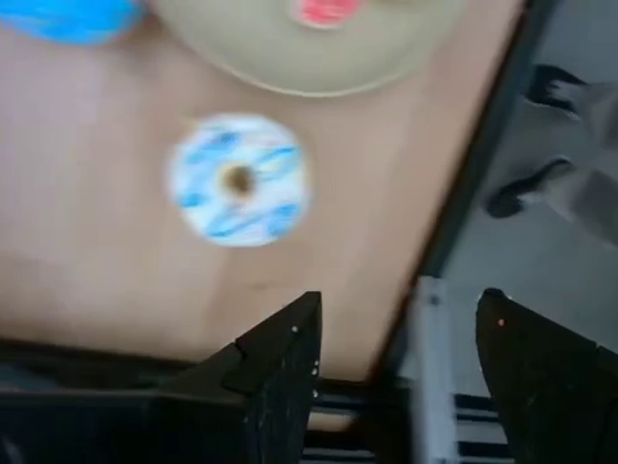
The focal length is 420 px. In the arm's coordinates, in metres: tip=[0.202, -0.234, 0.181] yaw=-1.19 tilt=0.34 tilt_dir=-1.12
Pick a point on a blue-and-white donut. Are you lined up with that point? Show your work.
Blue-and-white donut: at (238, 182)
Spot straight below the gripper: (278, 190)
Error right in the picture ≈ -0.022 m
Error up in the picture ≈ 0.004 m
Picture right, in the arm's axes = (cos(yaw), sin(yaw)) = (cos(-1.19), sin(-1.19)) = (0.372, -0.928)
Picture up, in the arm's axes = (-sin(yaw), cos(yaw)) = (0.928, 0.372)
Move = error right * picture right + error up * picture up = -0.022 * (0.372, -0.928) + 0.004 * (0.928, 0.372) = (-0.004, 0.022) m
Goal = tip + move = (0.202, -0.234) + (-0.004, 0.022) = (0.198, -0.212) m
Distance to move = sqrt((-0.004)^2 + 0.022^2) = 0.022 m
Lined up (within 0.02 m)? 0.022 >= 0.02, so no
